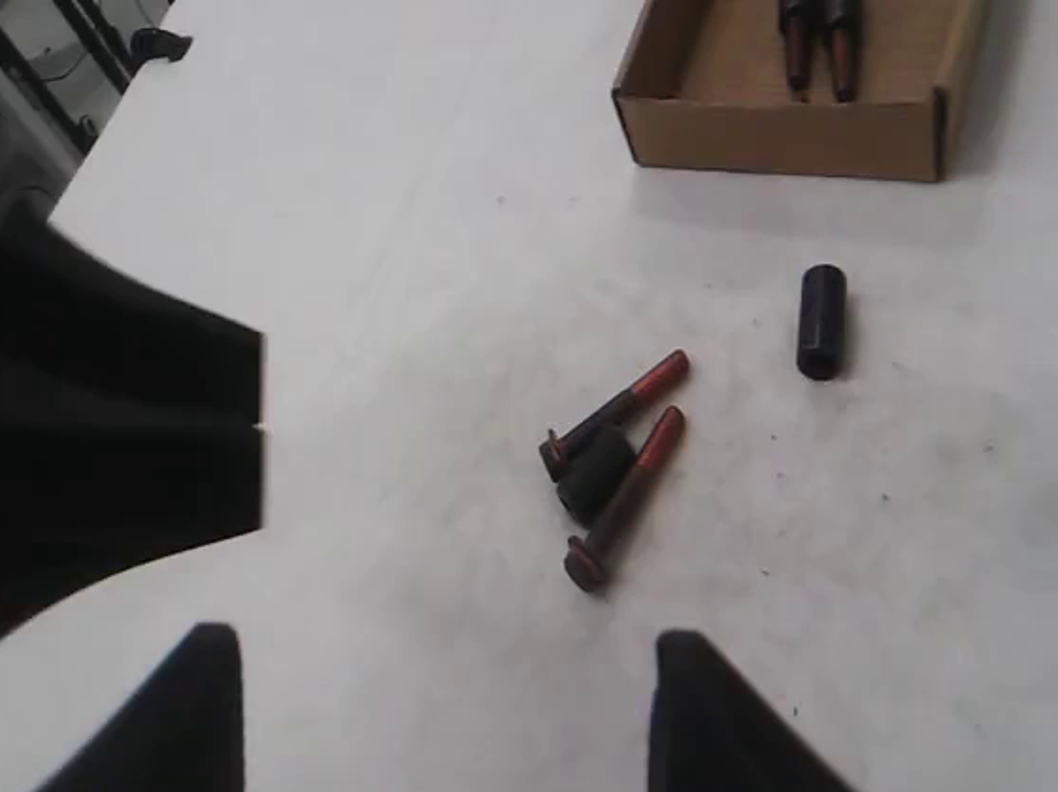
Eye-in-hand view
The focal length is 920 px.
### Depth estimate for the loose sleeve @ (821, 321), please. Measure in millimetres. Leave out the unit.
337

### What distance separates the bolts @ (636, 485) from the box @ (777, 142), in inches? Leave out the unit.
6.1

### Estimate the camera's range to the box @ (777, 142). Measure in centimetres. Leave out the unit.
38.1

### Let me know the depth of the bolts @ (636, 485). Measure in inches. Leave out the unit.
13.6

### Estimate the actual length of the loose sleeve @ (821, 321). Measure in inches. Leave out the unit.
1.7

